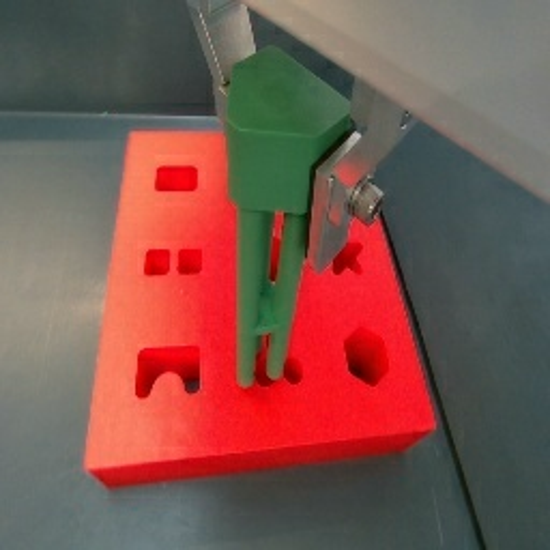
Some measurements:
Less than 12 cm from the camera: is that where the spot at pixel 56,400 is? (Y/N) N.
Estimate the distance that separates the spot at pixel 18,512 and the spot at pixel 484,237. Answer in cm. Best guess: 39.5 cm.
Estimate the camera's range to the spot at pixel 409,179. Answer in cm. The spot at pixel 409,179 sits about 36.5 cm away.
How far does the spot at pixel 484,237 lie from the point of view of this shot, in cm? Approximately 29.6 cm.
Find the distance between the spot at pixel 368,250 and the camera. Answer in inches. About 11.5 in.
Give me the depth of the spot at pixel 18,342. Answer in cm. 27.0 cm, roughly.
